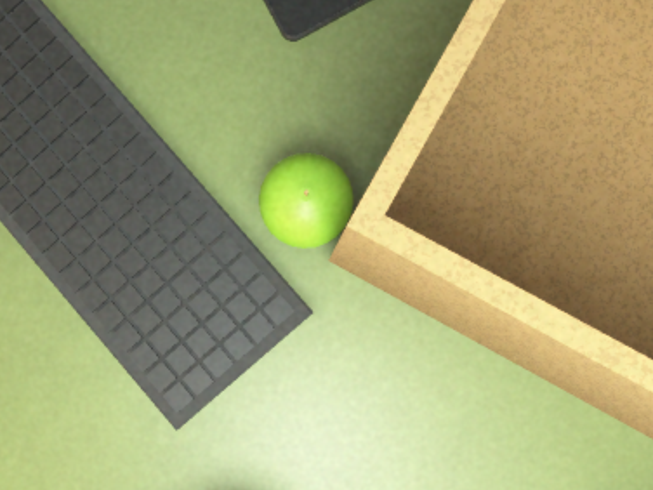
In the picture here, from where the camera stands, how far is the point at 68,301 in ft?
1.756

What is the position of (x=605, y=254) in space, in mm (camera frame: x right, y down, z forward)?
(191, 8, 562)

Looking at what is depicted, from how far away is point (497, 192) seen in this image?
1.850ft

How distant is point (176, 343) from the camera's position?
53.1 centimetres

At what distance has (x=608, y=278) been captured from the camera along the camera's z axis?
56.1 centimetres

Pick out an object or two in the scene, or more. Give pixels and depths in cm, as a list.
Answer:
- keyboard (59,155): 54.4 cm

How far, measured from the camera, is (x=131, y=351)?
53.3 centimetres

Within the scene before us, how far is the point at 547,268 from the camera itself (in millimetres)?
560

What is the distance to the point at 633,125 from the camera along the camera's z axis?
1.875 feet

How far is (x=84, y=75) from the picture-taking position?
546 millimetres
